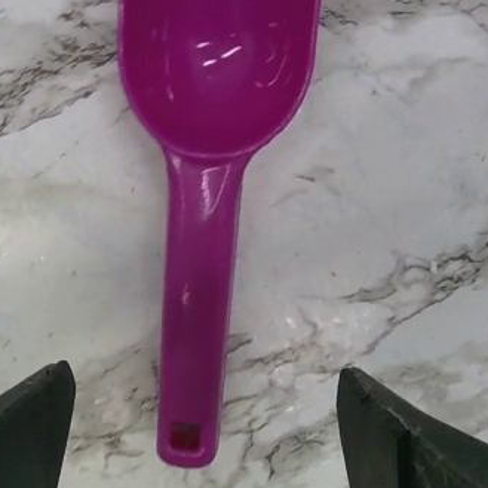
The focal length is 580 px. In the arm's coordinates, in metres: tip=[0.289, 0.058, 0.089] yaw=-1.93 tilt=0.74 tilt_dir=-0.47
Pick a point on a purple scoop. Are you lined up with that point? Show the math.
Purple scoop: pixel (214, 111)
Spot straight below the gripper: (196, 350)
Gap right in the picture ≈ 0.008 m
Gap up in the picture ≈ 0.076 m
Picture right, in the arm's axes = (cos(yaw), sin(yaw)) = (cos(-1.93), sin(-1.93)) = (-0.352, -0.936)
Picture up, in the arm's axes = (-sin(yaw), cos(yaw)) = (0.936, -0.352)
Move = gap right × picture right + gap up × picture up = 0.008 × (-0.352, -0.936) + 0.076 × (0.936, -0.352) = (0.068, -0.034) m
Target = tip + move = (0.289, 0.058) + (0.068, -0.034) = (0.357, 0.024) m
Distance to move = √(0.068² + (-0.034)²) = 0.076 m
Lined up (within 0.02 m)? 0.076 ≥ 0.02, so no
